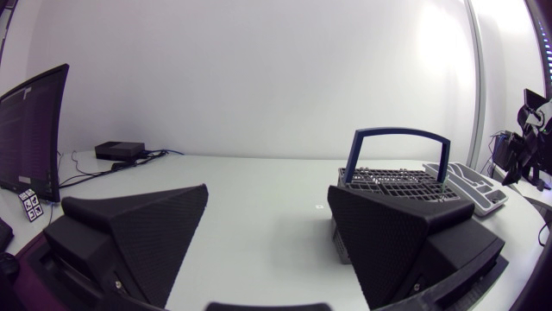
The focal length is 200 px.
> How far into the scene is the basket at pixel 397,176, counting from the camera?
About 0.314 meters.
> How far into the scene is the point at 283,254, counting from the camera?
About 0.289 meters.
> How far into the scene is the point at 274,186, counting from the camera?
About 0.553 meters.
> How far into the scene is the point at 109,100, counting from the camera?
About 0.738 meters.
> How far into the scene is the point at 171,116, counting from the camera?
About 0.771 meters.
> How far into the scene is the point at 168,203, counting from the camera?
About 0.067 meters.
